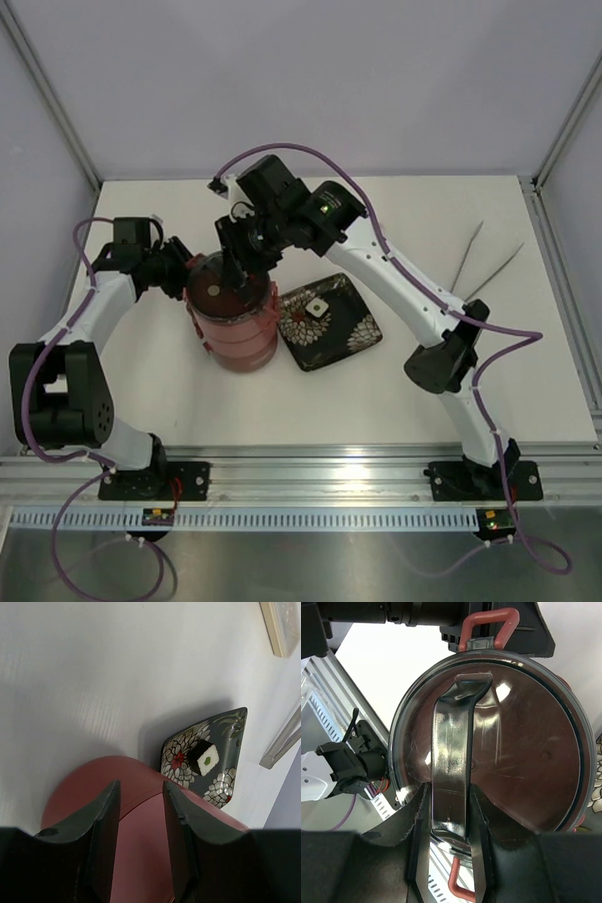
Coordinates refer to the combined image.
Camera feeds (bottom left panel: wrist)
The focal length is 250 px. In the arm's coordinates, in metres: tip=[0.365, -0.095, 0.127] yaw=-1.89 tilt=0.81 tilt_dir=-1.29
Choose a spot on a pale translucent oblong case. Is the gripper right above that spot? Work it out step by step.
Pale translucent oblong case: at (281, 627)
Going straight down, the gripper lands at: (64, 734)
Error right in the image ≈ 0.355 m
Error up in the image ≈ 0.102 m
Image right, in the arm's axes = (cos(yaw), sin(yaw)) = (cos(-1.89), sin(-1.89)) = (-0.314, -0.949)
Image up, in the arm's axes = (-sin(yaw), cos(yaw)) = (0.949, -0.314)
Move = error right * image right + error up * image up = 0.355 * (-0.314, -0.949) + 0.102 * (0.949, -0.314) = (-0.015, -0.369) m
Target = tip + move = (0.365, -0.095) + (-0.015, -0.369) = (0.350, -0.464) m
Length of the move = sqrt((-0.015)^2 + (-0.369)^2) = 0.369 m
Lined up (within 0.02 m)? 0.369 >= 0.02, so no
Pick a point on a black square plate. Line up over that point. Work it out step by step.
Black square plate: at (230, 737)
Going straight down, the gripper lands at: (64, 734)
Error right in the image ≈ 0.269 m
Error up in the image ≈ -0.063 m
Image right, in the arm's axes = (cos(yaw), sin(yaw)) = (cos(-1.89), sin(-1.89)) = (-0.314, -0.949)
Image up, in the arm's axes = (-sin(yaw), cos(yaw)) = (0.949, -0.314)
Move = error right * image right + error up * image up = 0.269 * (-0.314, -0.949) + (-0.063) * (0.949, -0.314) = (-0.144, -0.235) m
Target = tip + move = (0.365, -0.095) + (-0.144, -0.235) = (0.221, -0.330) m
Length of the move = sqrt((-0.144)^2 + (-0.235)^2) = 0.276 m
Lined up before moving (within 0.02 m)? 0.276 >= 0.02, so no
